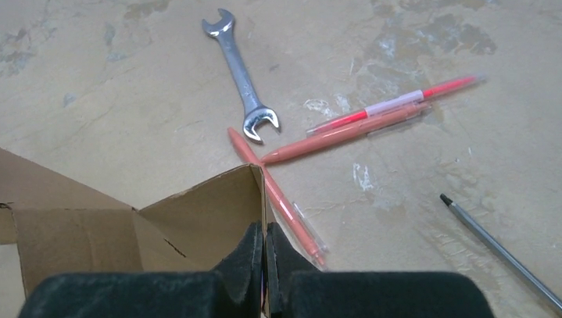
Query: Checking: how far is the wrench located at [242, 77] from my camera right now? A rough figure will do.
Result: 328 millimetres.
Query: How far is the slim screwdriver located at [517, 265] from where the picture was taken? A rough figure will do.
Result: 224 millimetres.
Query: Please determine how far apart the wrench located at [242, 77] and the slim screwdriver located at [517, 265] are. A rough figure will do.
Result: 264 millimetres.
Query: Is point [464, 24] more than 700 millimetres from where the picture was taken? (Y/N)
Result: N.
Query: How far does point [252, 65] lie from the point of view of this shot? A rough figure will do.
Result: 338 millimetres.
